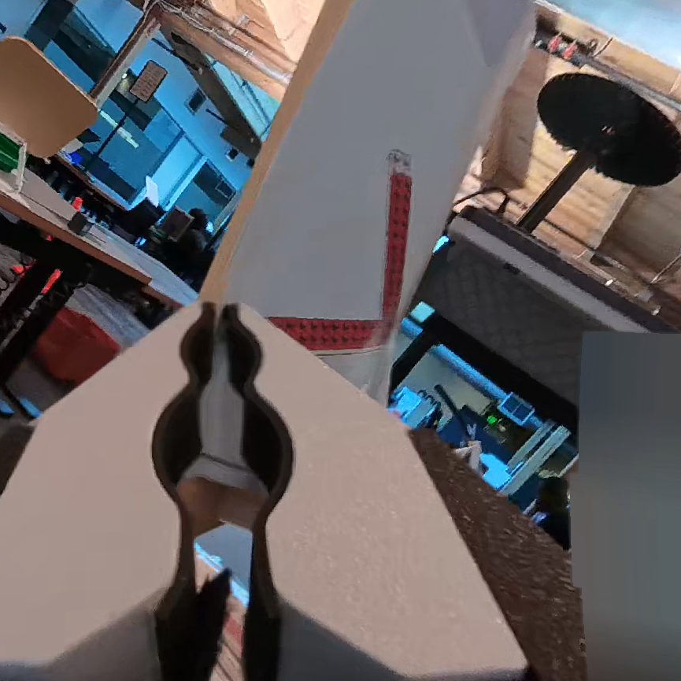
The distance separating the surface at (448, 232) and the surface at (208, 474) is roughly 0.549 m.
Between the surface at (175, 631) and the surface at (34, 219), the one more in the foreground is the surface at (175, 631).
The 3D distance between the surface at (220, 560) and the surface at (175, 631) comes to 0.535 m.
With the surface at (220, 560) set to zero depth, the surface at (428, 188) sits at -0.354 m.
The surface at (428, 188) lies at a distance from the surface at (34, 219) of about 1.667 m.
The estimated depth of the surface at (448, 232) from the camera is 0.678 m.
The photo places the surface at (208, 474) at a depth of 0.166 m.
